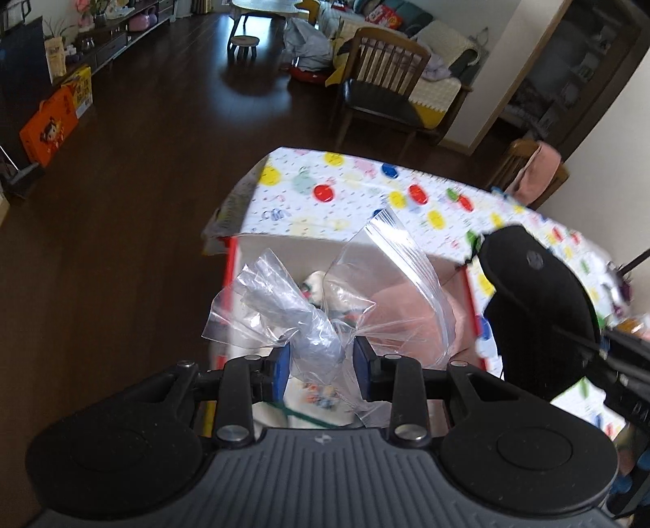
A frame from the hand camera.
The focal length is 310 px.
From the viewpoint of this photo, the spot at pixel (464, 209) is 57.7 centimeters away.
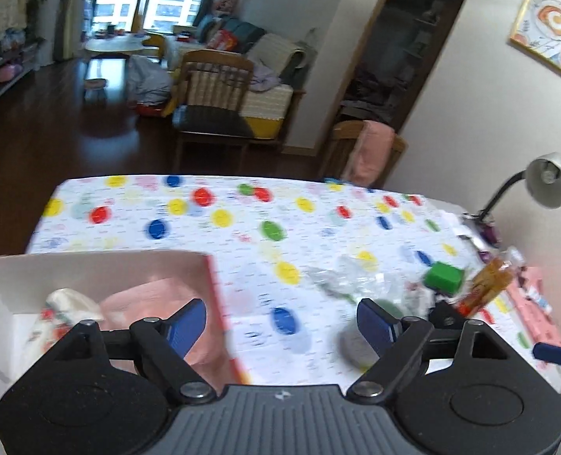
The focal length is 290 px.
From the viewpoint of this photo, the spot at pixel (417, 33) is 250.3 centimeters away.
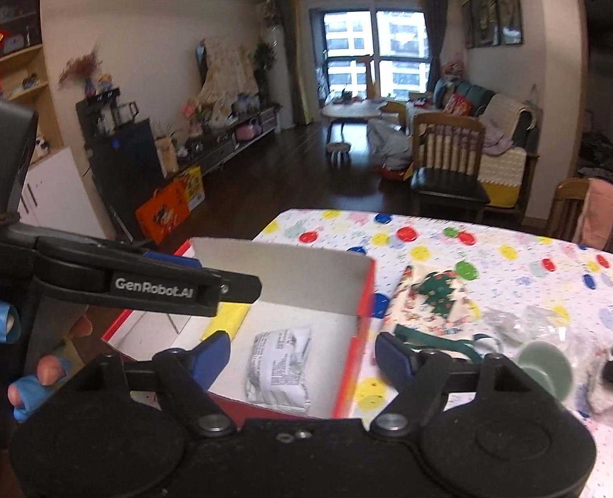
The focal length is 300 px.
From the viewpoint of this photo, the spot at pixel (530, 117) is 140.0 centimeters away.
